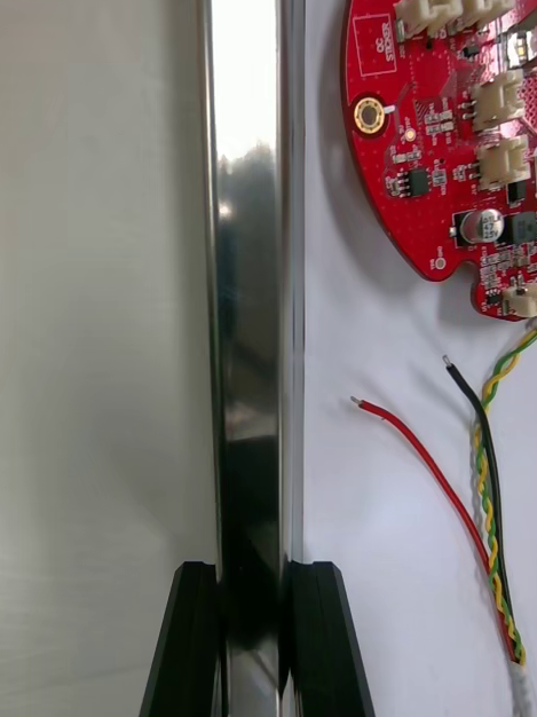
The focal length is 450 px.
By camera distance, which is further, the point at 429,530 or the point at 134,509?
the point at 429,530

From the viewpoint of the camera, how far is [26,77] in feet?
0.299

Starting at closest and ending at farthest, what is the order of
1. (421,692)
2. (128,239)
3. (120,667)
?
(128,239), (120,667), (421,692)

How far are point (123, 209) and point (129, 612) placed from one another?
0.105 metres

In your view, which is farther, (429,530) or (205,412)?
(429,530)

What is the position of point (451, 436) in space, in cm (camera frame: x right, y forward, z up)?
(5.3, 13.2, -2.3)

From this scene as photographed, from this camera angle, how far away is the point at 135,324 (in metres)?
0.106

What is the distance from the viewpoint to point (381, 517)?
0.134m

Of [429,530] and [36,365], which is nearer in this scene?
[36,365]

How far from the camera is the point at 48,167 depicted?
9.6cm

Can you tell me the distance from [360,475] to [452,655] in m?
0.076

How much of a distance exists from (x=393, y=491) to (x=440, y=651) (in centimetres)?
6.2

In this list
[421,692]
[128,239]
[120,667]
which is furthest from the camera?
[421,692]

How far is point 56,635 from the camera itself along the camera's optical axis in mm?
120

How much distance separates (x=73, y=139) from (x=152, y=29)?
0.093ft

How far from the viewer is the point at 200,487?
0.384 feet

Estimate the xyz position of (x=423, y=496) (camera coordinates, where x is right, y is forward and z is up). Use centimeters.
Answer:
(4.6, 13.5, -4.1)

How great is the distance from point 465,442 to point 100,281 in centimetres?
11.0

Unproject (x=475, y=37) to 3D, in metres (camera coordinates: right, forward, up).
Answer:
(0.048, 0.103, 0.074)

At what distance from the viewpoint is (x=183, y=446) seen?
0.374ft

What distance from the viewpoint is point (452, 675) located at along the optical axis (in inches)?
5.95

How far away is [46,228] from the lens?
0.098m
